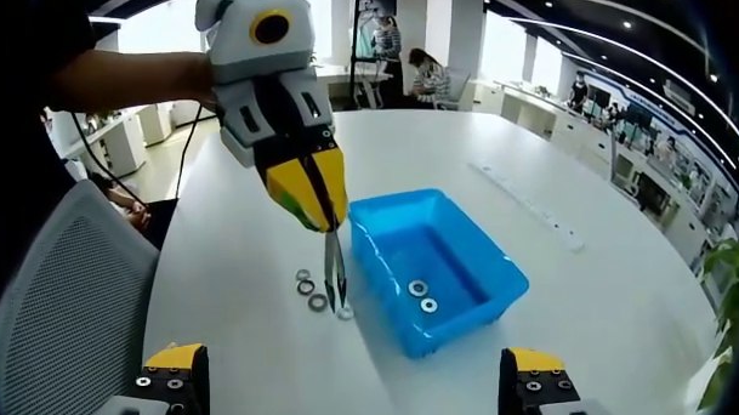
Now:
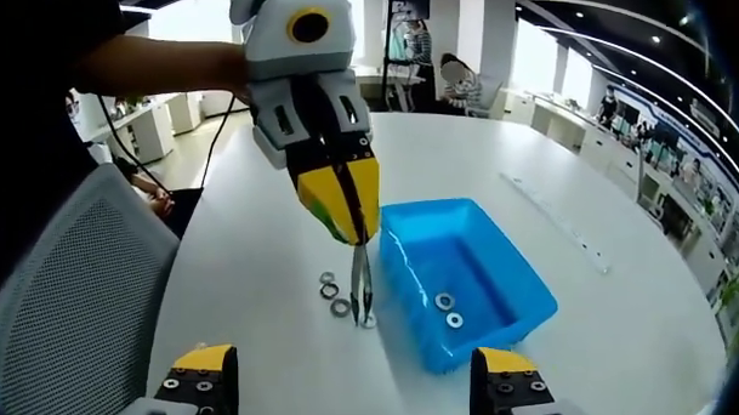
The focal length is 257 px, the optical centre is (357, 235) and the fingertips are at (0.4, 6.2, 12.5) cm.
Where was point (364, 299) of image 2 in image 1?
[338, 285]
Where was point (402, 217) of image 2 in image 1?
[371, 211]
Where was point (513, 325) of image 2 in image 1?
[486, 305]
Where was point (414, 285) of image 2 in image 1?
[386, 274]
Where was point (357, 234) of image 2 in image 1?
[327, 221]
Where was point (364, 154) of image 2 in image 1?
[328, 145]
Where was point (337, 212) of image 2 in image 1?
[307, 202]
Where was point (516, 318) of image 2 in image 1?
[488, 298]
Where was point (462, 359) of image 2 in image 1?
[441, 342]
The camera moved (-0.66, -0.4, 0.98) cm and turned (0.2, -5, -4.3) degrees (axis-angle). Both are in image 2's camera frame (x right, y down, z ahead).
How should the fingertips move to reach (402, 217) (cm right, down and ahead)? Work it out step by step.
Match in image 1: (371, 211)
Lens distortion: small
With the camera's turn undone = (371, 211) rotated by (-0.2, 5, 4.3) degrees = (395, 214)
Parallax in x = 395 − 402 = -7 px, too small to triangulate
Depth ≈ 27.0 cm
Right of the camera = (x − centre x) × depth ÷ focal length = (402 − 357) × 27.0 ÷ 257 = 4.7 cm
Down from the camera = (y − centre y) × depth ÷ focal length = (217 − 235) × 27.0 ÷ 257 = -1.9 cm
From the fingertips = (right, down, depth) − fingertips = (4.7, -1.9, 27.0) − (0.4, 6.2, 12.5) = (4.3, -8.1, 14.5) cm
Is that point where the fingertips would close? no
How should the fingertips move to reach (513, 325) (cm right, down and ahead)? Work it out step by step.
Match in image 1: (486, 305)
Lens distortion: too large to triangulate
Depth ≈ 15.4 cm
Right of the camera ≈ 11.5 cm
Down from the camera ≈ 6.6 cm
From the fingertips = (right, down, depth) − fingertips = (11.5, 6.6, 15.4) − (0.4, 6.2, 12.5) = (11.1, 0.4, 2.9) cm
Is that point where the fingertips would close? no
